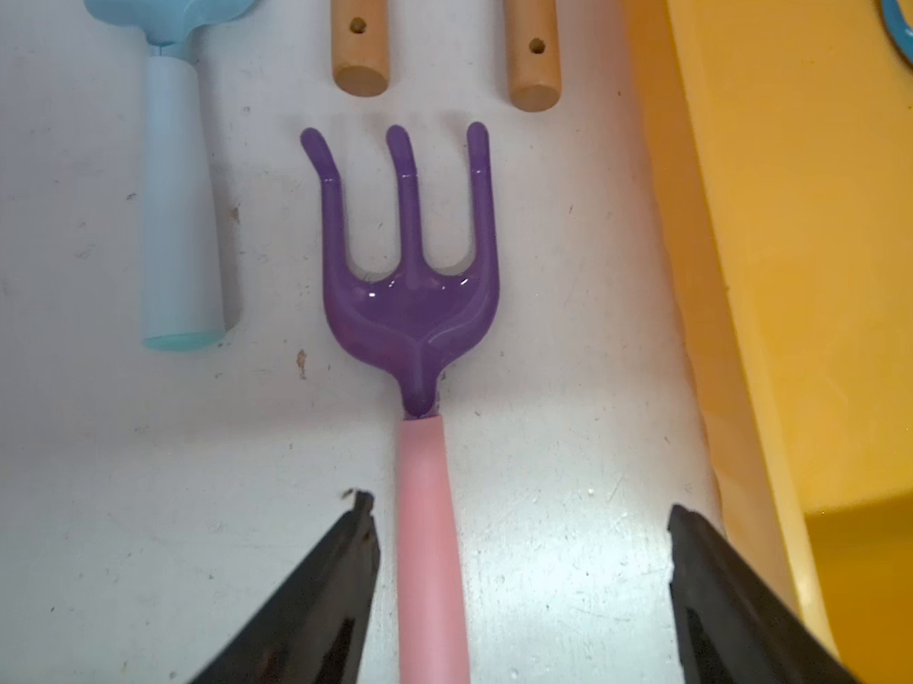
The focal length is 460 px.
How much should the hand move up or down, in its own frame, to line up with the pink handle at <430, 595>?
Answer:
3.4 inches down
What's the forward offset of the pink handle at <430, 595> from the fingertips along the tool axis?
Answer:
roughly 1.6 inches
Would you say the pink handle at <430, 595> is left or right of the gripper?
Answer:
left
